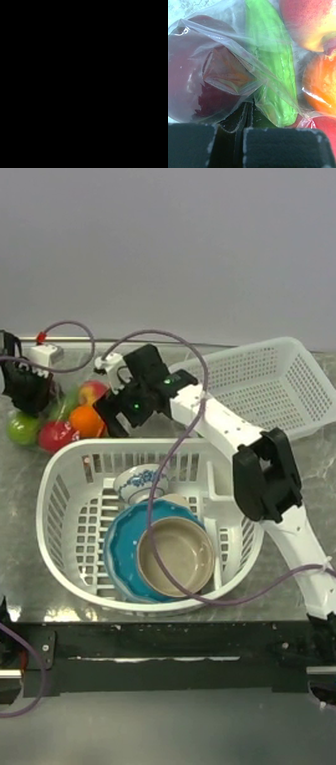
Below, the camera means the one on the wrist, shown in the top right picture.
(1) Find the depth of pixel <282, 80>.
Solution: About 5.1 inches from the camera.
(2) Estimate how far pixel <283, 58> lies from pixel <231, 18> in the physical scene.
Solution: Straight line: 2.8 inches.
(3) Say the depth of pixel <325, 160>.
Solution: Somewhere near 1.1 inches.
(4) depth from camera for pixel <231, 18>
Solution: Looks like 5.8 inches.
